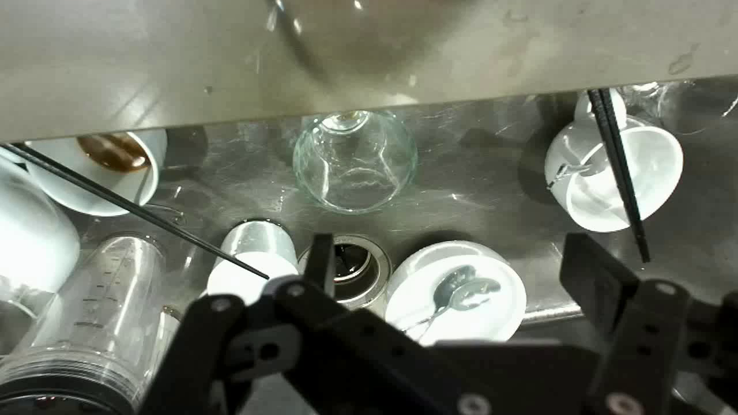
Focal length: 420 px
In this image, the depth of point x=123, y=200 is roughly 321 millimetres.
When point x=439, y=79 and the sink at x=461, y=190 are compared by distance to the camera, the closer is point x=439, y=79.
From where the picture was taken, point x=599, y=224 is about 421 millimetres away.
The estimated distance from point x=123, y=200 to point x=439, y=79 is 257 millimetres.
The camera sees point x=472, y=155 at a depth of 446 millimetres.
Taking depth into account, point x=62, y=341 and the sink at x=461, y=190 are 375 millimetres apart.
